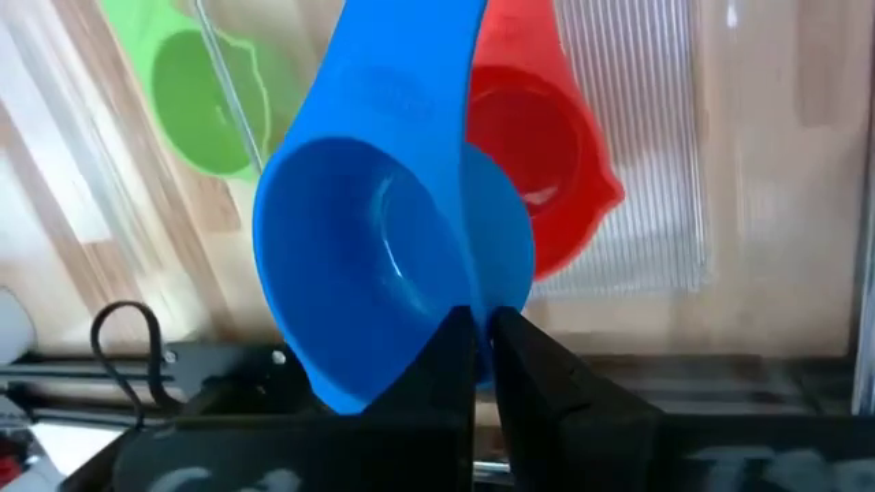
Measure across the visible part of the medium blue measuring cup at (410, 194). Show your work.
Physical size: about 7.1 cm
Edge pixels: (253, 226), (504, 175)
Size in the image = sqrt((504 - 253)^2 + (226 - 175)^2) = 256 px
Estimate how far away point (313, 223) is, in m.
0.133
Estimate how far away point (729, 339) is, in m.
0.219
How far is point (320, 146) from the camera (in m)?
0.111
